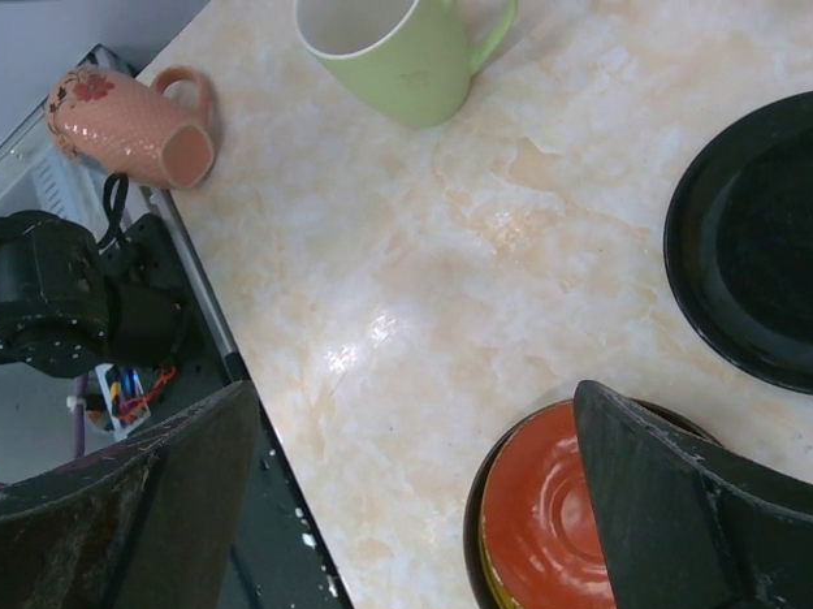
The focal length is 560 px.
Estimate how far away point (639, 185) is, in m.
0.320
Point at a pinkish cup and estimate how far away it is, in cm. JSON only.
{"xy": [119, 122], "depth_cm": 40.5}
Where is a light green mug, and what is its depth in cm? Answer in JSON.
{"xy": [394, 48], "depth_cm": 28.7}
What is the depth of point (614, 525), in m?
0.118
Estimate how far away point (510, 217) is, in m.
0.348
